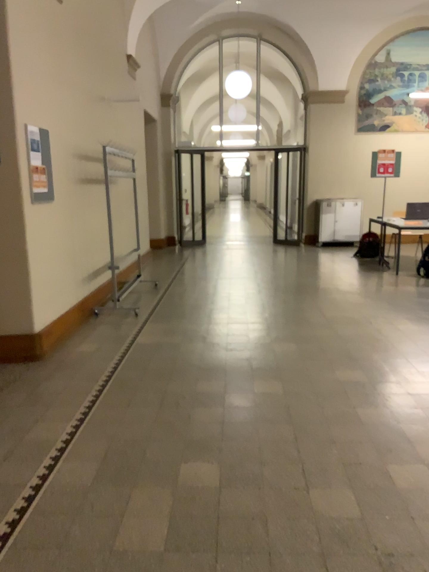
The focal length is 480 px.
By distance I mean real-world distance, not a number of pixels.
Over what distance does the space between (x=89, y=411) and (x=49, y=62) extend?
2.92m

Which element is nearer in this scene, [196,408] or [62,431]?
[62,431]

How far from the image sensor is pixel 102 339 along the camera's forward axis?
4.27 metres

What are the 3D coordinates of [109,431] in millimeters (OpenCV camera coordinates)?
(-583, 849, 2684)

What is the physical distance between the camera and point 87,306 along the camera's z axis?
16.1ft

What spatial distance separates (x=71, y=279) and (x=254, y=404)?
239 cm

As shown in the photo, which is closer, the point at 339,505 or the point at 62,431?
the point at 339,505

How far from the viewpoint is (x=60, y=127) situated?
4258 mm

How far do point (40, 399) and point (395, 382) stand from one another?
93.5 inches

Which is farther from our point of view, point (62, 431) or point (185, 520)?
point (62, 431)

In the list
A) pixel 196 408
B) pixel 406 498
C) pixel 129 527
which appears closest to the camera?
pixel 129 527

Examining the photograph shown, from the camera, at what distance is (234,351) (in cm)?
396

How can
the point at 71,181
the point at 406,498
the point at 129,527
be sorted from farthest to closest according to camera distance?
the point at 71,181 → the point at 406,498 → the point at 129,527

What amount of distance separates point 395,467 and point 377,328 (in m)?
2.26

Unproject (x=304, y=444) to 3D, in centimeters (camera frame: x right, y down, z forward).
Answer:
(48, 87, 253)

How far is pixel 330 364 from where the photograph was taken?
3.63 metres

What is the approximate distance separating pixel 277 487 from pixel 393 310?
3.27 metres

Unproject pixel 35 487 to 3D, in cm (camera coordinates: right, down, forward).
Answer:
(-81, 95, 219)

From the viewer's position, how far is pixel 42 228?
12.9 ft

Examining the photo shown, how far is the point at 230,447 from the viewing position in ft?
8.25

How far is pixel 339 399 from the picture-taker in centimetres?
304

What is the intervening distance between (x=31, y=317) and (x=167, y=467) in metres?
1.97

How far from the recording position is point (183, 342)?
13.7 feet
